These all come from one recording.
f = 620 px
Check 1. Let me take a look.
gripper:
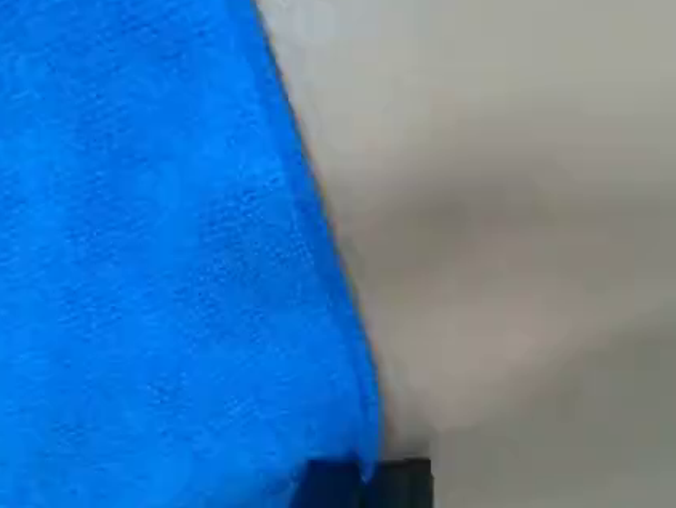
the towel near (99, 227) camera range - 6.3 inches
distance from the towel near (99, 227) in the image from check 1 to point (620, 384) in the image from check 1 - 5.5 inches
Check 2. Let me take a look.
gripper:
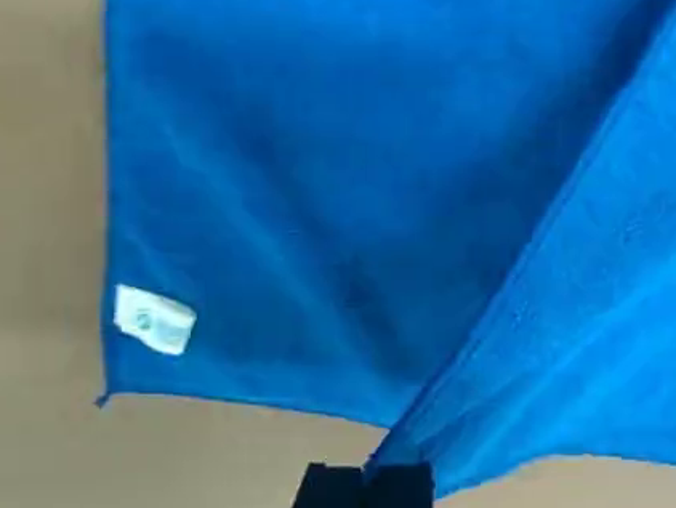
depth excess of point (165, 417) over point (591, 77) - 2.8 inches
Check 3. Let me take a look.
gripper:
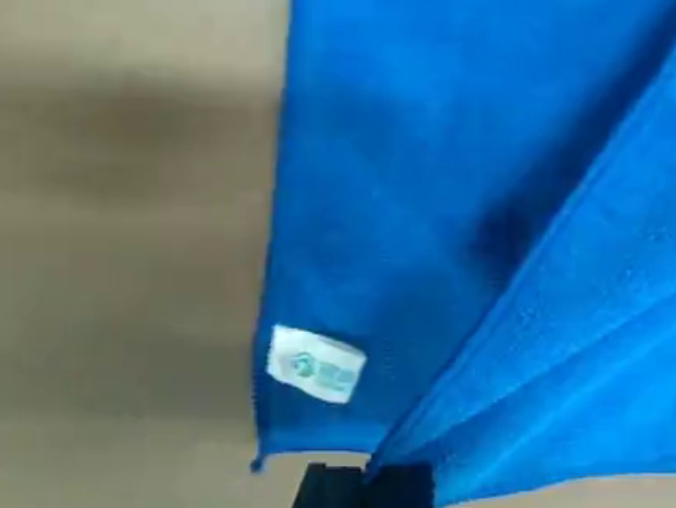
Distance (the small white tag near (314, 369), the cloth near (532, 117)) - 4.5 inches
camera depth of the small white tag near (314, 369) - 8.9 inches
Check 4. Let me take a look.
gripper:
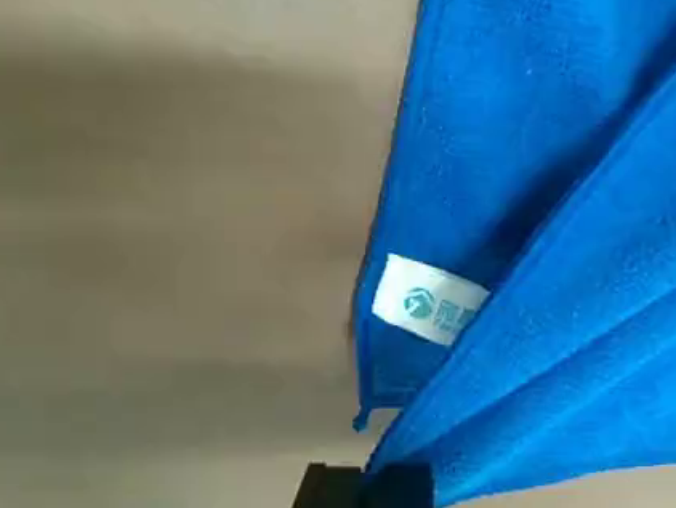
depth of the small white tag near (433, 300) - 7.4 inches
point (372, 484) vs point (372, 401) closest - Point (372, 484)
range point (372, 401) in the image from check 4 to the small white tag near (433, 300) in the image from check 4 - 1.5 inches
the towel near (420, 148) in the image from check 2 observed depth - 9.6 inches
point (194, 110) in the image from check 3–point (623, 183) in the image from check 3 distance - 5.6 inches
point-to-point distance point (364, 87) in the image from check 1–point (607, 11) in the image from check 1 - 2.3 inches
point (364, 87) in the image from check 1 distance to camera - 5.8 inches
